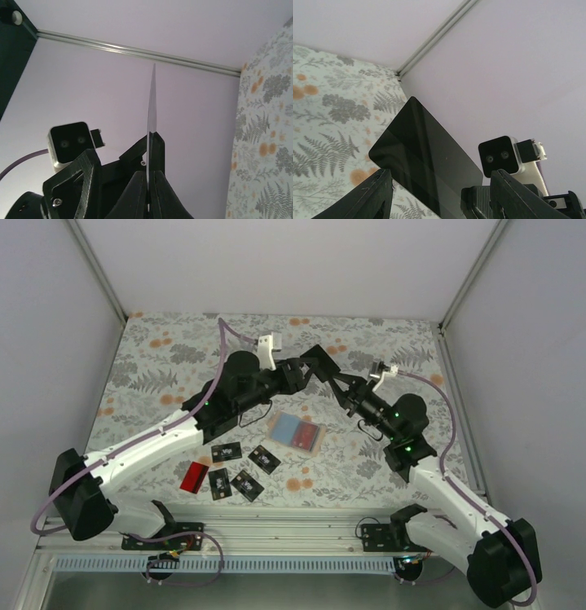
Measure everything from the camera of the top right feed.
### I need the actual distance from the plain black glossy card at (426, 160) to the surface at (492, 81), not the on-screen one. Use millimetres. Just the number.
577

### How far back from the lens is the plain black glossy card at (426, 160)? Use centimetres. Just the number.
11.8

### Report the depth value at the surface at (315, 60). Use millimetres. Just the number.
529

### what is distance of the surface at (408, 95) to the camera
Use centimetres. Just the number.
78.4

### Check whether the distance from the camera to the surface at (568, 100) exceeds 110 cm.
No.

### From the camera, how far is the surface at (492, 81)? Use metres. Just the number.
0.653

